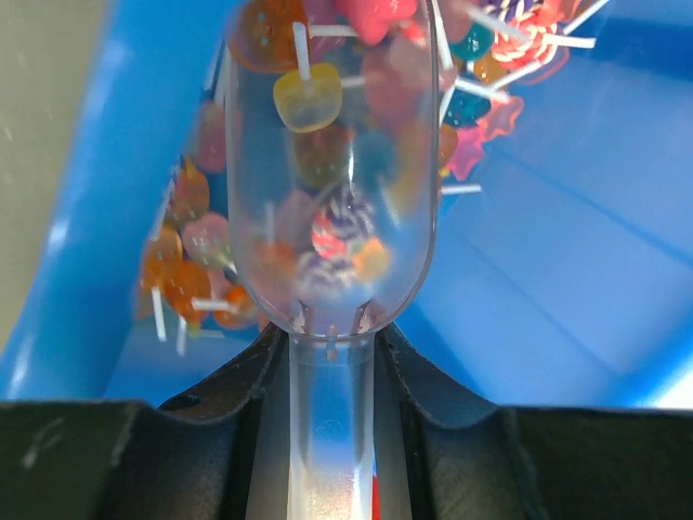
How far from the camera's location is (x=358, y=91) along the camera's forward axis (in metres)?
0.141

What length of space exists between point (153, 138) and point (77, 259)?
0.053 meters

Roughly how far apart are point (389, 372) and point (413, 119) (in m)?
0.098

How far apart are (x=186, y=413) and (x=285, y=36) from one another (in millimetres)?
110

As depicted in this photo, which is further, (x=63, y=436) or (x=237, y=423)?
(x=237, y=423)

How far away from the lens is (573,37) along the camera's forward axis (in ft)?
0.534

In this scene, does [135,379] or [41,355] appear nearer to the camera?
[41,355]

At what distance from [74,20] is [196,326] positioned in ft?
0.403

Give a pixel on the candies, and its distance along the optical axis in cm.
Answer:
[184,276], 17.5 cm

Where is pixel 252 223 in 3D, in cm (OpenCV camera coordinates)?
(-2.9, -1.3, 13.3)

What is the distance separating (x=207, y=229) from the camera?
0.166 meters

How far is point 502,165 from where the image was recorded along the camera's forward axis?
7.37 inches

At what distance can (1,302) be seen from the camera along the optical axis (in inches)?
5.88

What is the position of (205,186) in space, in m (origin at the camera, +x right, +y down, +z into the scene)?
(-0.052, -0.028, 0.156)

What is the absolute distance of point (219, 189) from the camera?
6.26 inches

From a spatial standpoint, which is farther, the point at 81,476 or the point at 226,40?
the point at 226,40

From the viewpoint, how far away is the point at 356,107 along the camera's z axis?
0.142 m

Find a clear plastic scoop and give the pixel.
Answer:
(330,163)

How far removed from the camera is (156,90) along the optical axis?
0.130 metres
